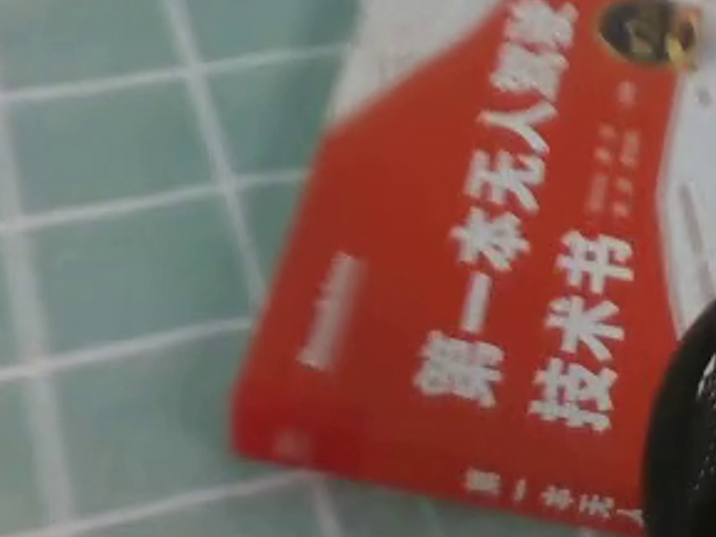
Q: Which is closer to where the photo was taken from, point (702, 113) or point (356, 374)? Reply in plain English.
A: Between point (702, 113) and point (356, 374), the one that comes first in depth is point (356, 374).
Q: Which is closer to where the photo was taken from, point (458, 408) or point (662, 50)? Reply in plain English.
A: Between point (458, 408) and point (662, 50), the one that comes first in depth is point (458, 408).
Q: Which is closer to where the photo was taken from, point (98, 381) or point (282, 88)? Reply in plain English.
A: Between point (98, 381) and point (282, 88), the one that comes first in depth is point (98, 381).
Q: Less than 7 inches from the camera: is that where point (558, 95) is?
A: no
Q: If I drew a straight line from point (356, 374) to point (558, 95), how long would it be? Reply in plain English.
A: In the real scene, point (356, 374) and point (558, 95) are separated by 4.3 inches, point to point.
